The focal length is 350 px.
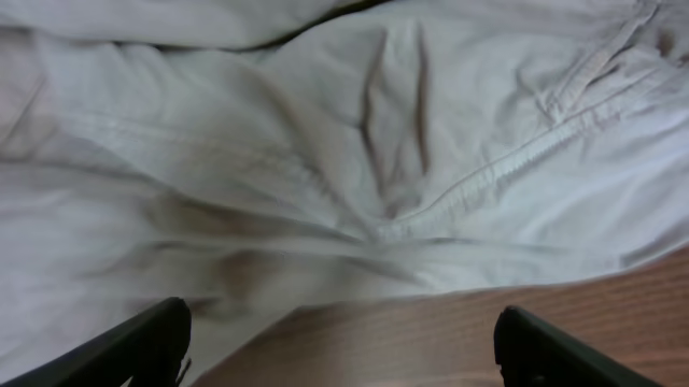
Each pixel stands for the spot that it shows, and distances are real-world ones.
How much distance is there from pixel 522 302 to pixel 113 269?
29.0 cm

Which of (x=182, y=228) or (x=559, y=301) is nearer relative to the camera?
(x=182, y=228)

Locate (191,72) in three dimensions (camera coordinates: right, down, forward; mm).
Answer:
(-102, -81, 229)

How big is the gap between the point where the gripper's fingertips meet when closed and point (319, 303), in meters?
0.16

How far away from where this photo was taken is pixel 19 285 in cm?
22.8

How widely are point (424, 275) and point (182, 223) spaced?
0.563ft

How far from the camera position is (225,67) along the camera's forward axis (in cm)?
22.9

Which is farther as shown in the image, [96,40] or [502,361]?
[96,40]

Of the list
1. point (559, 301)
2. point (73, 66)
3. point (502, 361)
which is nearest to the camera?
point (502, 361)

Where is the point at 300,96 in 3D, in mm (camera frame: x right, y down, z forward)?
(-30, -66, 232)

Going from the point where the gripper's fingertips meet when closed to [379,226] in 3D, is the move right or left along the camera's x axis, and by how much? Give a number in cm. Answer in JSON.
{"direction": "right", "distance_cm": 2.3}

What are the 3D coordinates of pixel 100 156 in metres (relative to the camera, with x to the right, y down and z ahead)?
(-0.161, -0.025, 0.228)

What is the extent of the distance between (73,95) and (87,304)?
14.0 centimetres

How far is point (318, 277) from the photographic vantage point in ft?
0.80

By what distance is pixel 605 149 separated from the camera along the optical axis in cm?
23.3

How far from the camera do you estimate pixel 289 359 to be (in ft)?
0.81

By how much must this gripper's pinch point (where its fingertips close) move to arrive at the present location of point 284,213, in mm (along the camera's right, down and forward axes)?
(-41, -21, 144)

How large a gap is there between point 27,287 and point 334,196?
0.21 metres

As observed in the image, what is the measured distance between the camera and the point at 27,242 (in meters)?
0.23

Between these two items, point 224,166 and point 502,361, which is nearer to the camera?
point 502,361

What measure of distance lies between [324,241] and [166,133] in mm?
126

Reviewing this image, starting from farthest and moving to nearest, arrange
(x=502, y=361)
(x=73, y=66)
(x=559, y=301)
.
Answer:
(x=559, y=301)
(x=73, y=66)
(x=502, y=361)

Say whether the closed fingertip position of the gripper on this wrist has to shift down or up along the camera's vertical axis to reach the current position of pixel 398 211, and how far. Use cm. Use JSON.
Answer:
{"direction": "up", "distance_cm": 2.3}

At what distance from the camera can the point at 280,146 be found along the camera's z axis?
0.23m

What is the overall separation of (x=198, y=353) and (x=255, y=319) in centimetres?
4.6

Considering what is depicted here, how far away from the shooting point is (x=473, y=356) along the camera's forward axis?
0.26 meters

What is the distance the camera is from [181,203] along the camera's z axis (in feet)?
0.77
